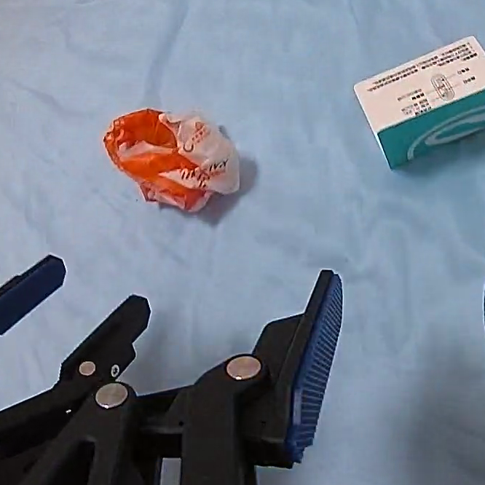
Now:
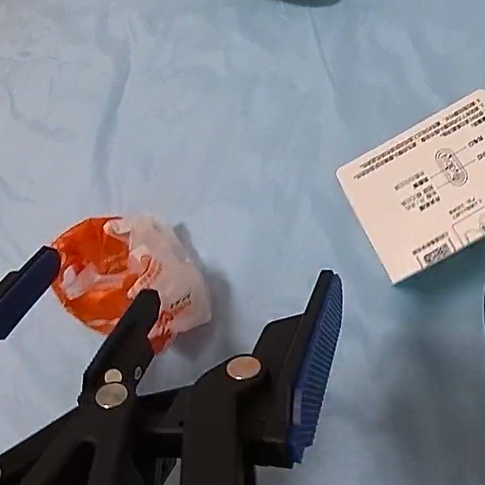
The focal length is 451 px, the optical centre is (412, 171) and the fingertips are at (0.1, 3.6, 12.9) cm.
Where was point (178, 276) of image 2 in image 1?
[219, 144]
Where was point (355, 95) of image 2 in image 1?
[375, 37]
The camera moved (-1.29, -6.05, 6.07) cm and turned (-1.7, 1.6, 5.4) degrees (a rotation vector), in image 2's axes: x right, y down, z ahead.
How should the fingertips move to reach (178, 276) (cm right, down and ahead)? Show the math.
Same point in image 1: (219, 144)
Lens distortion: too large to triangulate
Depth ~ 18.1 cm
Right of the camera ~ -10.6 cm
Down from the camera ~ 4.8 cm
From the fingertips = (right, down, depth) - fingertips = (-10.6, 4.8, 18.1) - (0.1, 3.6, 12.9) = (-10.7, 1.2, 5.2) cm
Between the fingers? no
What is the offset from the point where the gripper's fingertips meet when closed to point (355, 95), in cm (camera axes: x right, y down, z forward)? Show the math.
Same point in image 1: (375, 37)
Lens distortion: too large to triangulate
Depth ~ 24.8 cm
Right of the camera = (x - centre x) * depth / focal length = (355 - 412) * 24.8 / 451 = -3.1 cm
Down from the camera = (y - centre y) * depth / focal length = (95 - 171) * 24.8 / 451 = -4.2 cm
From the fingertips = (right, down, depth) - fingertips = (-3.1, -4.2, 24.8) - (0.1, 3.6, 12.9) = (-3.2, -7.8, 11.9) cm
Between the fingers? no
